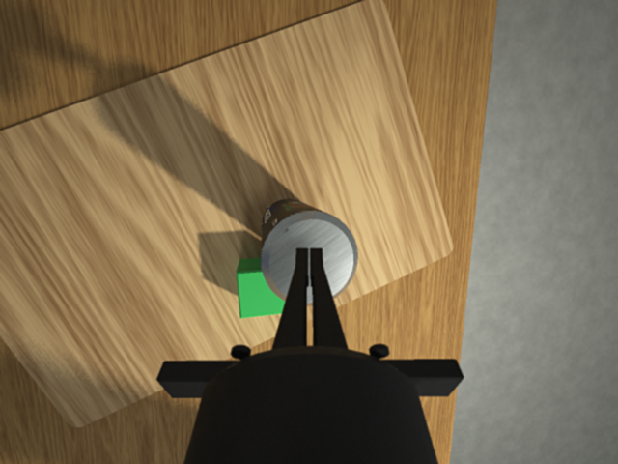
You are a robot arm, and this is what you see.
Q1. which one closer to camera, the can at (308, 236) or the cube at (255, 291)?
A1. can

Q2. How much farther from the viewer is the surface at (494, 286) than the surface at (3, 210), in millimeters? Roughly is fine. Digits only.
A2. 846

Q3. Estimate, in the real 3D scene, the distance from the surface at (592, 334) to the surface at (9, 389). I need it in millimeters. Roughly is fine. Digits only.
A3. 1861

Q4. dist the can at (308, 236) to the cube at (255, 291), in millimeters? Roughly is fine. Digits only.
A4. 116

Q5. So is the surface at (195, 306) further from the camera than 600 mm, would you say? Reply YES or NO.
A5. NO

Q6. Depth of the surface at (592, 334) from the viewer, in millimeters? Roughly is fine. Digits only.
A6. 1210

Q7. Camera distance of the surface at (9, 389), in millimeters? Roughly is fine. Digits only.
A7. 254

